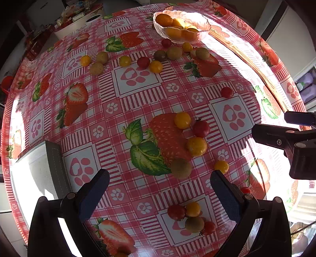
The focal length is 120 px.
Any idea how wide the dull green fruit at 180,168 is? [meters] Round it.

0.03 meters

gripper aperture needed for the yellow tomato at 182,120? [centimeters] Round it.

2 centimeters

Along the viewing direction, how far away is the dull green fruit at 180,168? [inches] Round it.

5 inches

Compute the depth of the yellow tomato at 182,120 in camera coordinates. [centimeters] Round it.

15 centimeters

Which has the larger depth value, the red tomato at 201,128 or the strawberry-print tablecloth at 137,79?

the strawberry-print tablecloth

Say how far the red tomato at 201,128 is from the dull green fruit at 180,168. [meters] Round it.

0.05 meters

